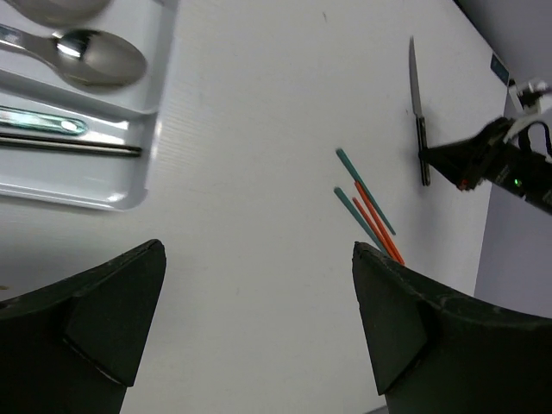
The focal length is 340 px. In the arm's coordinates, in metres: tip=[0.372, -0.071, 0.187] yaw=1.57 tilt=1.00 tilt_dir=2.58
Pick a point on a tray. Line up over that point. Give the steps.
Tray: at (128, 197)
Where the gripper would land: (132, 215)
Offset right in the image ≈ -0.005 m
Offset up in the image ≈ 0.015 m
Image right, in the arm's axes = (cos(yaw), sin(yaw)) = (cos(1.57), sin(1.57)) = (0.001, 1.000)
Image up, in the arm's axes = (-sin(yaw), cos(yaw)) = (-1.000, 0.001)
Move = offset right × image right + offset up × image up = -0.005 × (0.001, 1.000) + 0.015 × (-1.000, 0.001) = (-0.015, -0.005) m
New position = tip + move = (0.372, -0.071) + (-0.015, -0.005) = (0.357, -0.076) m
Length of the move = √((-0.015)² + (-0.005)²) = 0.016 m
Lined up to begin with (within 0.02 m)? 0.016 < 0.02, so yes
